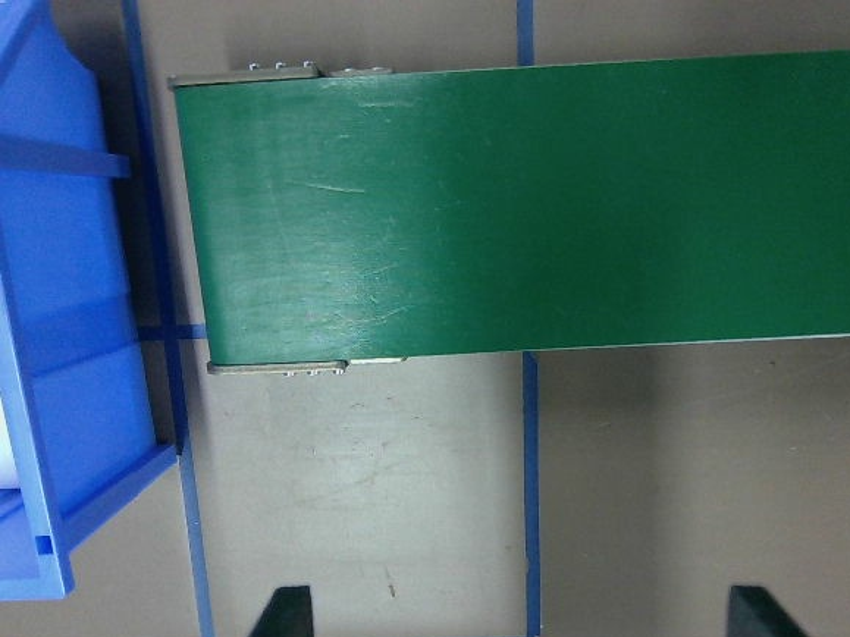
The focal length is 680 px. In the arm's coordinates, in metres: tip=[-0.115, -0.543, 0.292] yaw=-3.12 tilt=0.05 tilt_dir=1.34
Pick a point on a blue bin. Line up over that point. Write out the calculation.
Blue bin: pixel (80, 451)
Where the gripper would land: (500, 368)
Gap right in the image ≈ -0.237 m
Gap up in the image ≈ -0.025 m
Image right, in the arm's axes = (cos(yaw), sin(yaw)) = (cos(-3.12), sin(-3.12)) = (-1.000, -0.022)
Image up, in the arm's axes = (-sin(yaw), cos(yaw)) = (0.022, -1.000)
Move = gap right × image right + gap up × image up = -0.237 × (-1.000, -0.022) + (-0.025) × (0.022, -1.000) = (0.236, 0.030) m
Goal = tip + move = (-0.115, -0.543) + (0.236, 0.030) = (0.121, -0.513) m
Length of the move = √(0.236² + 0.030²) = 0.238 m
Lined up already (within 0.02 m)? 0.238 ≥ 0.02, so no
